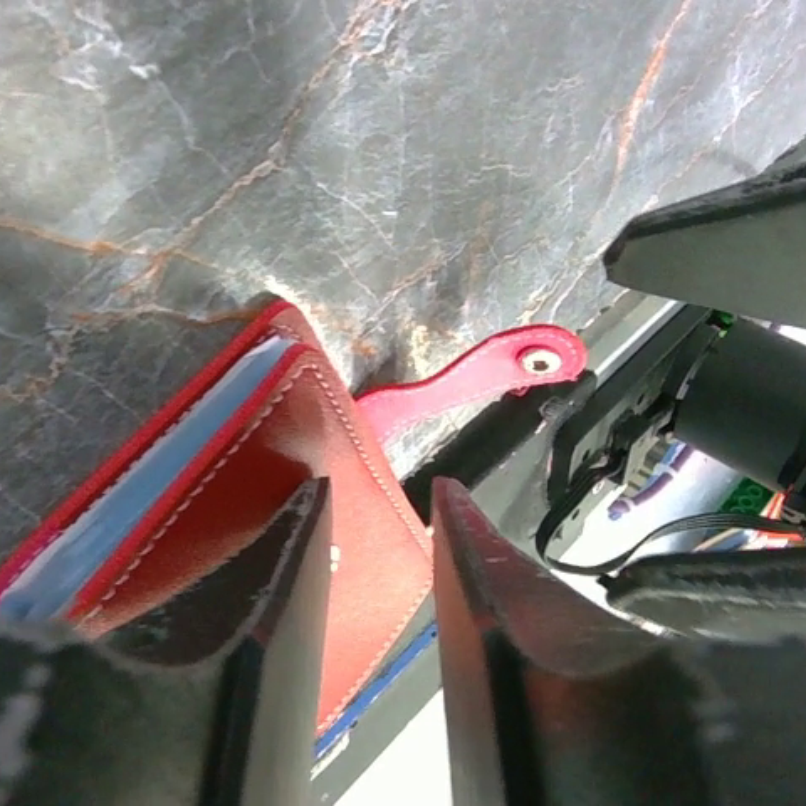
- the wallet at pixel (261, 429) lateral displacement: 2.0 cm left
